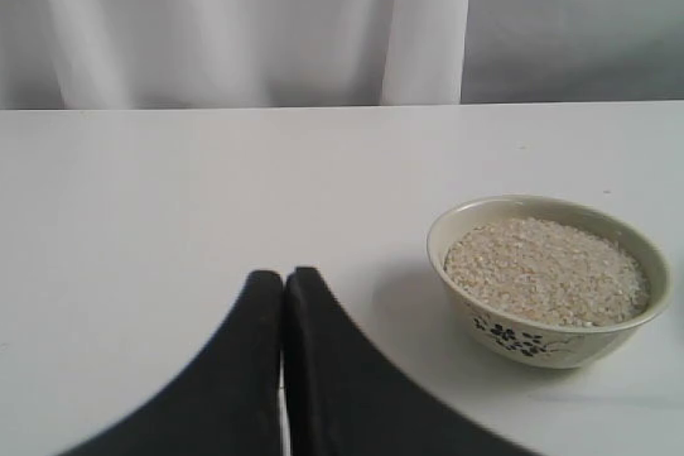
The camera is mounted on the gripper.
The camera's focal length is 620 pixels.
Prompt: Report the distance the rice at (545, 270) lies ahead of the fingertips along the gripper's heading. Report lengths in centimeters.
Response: 21.3

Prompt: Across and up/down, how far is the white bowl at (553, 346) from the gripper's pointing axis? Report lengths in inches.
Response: right by 5.2, down by 4.4

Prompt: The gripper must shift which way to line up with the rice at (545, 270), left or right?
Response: right

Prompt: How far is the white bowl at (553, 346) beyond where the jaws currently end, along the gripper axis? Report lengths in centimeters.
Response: 15.2

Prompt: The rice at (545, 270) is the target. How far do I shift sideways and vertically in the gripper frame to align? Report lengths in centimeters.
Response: right by 15.1, down by 10.5

